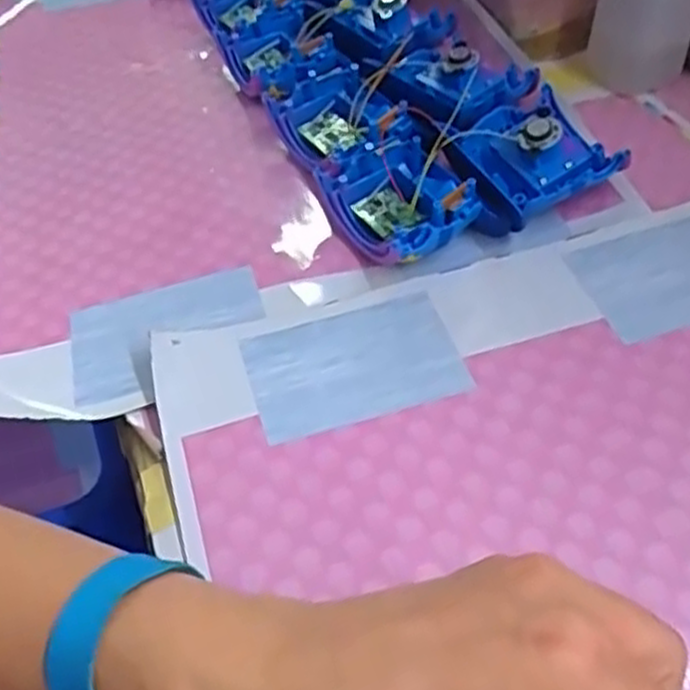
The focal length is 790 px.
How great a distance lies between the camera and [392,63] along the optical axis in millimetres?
533

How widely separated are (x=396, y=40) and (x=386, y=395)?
30.3 cm

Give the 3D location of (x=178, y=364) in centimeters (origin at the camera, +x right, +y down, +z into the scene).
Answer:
(-8.8, 1.0, 41.7)

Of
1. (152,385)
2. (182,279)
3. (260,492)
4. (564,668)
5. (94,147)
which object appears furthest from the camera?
(94,147)

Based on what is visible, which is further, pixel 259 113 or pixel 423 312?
pixel 259 113

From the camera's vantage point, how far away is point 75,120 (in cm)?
58.1

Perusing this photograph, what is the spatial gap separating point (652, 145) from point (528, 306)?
184 mm

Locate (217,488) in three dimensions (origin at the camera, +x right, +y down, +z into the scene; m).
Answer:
(-0.060, 0.067, 0.377)

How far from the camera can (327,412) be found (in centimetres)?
40.2

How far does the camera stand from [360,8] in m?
0.602

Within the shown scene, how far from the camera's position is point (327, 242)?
1.627ft

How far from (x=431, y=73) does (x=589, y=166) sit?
14.6 centimetres

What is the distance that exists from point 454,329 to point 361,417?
0.075 metres

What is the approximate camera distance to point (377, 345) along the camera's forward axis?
0.431 meters

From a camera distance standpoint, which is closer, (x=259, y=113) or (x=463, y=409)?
(x=463, y=409)

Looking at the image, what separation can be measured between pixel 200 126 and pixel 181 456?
0.885ft

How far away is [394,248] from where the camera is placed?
444 mm

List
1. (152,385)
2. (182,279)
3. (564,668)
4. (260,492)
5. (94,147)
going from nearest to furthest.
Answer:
(564,668)
(260,492)
(152,385)
(182,279)
(94,147)

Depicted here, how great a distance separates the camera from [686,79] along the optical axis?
0.576m

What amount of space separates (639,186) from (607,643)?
1.212 feet

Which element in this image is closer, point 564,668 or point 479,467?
point 564,668

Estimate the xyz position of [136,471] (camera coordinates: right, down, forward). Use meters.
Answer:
(-0.105, 0.063, 0.401)

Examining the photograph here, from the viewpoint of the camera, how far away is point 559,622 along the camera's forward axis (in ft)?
0.667
